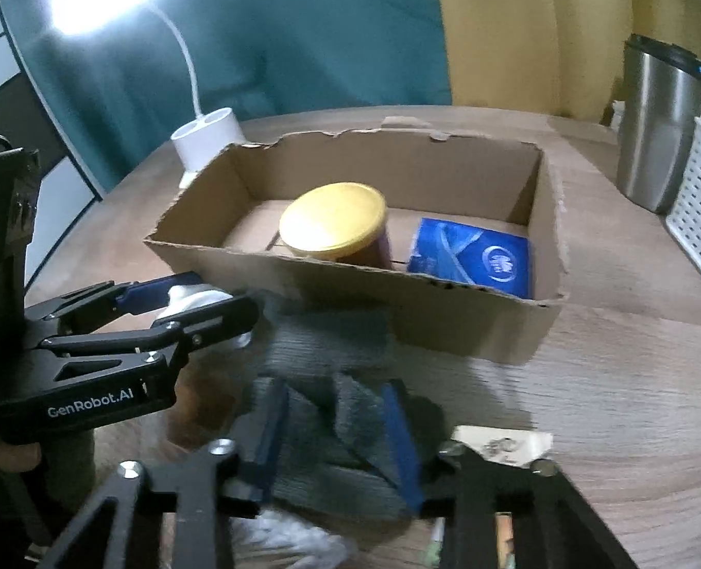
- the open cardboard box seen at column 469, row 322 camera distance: 0.14 m
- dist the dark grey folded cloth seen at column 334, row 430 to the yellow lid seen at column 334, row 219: 0.10 m
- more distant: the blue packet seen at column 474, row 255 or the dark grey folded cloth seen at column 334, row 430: The blue packet
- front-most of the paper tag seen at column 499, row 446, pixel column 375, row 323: The paper tag seen at column 499, row 446
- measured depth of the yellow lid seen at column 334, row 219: 0.16 m
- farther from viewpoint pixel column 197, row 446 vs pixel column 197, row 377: Pixel column 197, row 377
